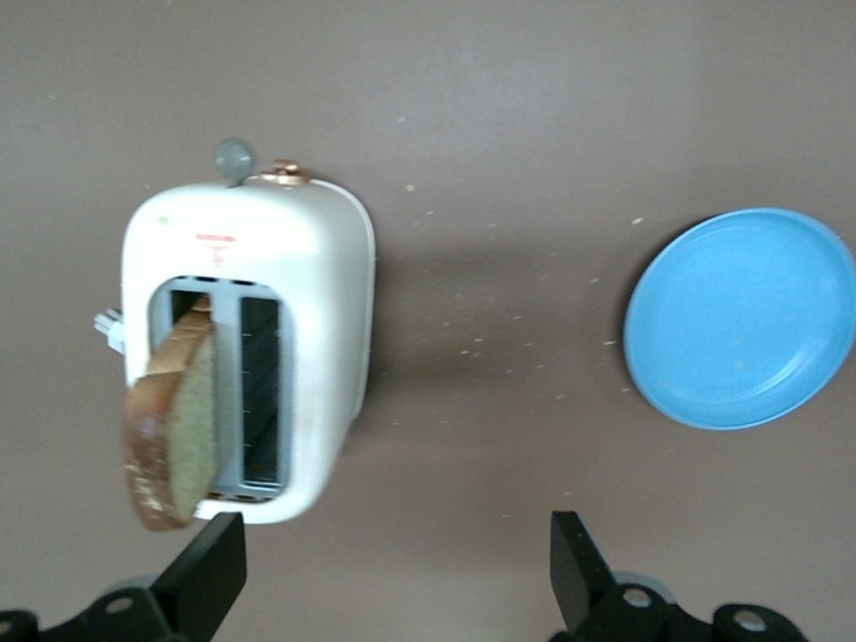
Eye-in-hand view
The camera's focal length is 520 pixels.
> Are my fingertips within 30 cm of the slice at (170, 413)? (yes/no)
yes
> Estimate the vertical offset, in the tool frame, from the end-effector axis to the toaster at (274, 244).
up: 9.7 cm
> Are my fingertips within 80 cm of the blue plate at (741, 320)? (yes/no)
yes
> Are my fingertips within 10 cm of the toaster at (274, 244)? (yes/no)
no
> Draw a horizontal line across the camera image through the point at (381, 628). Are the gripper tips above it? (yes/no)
yes
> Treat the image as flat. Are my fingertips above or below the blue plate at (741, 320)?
below
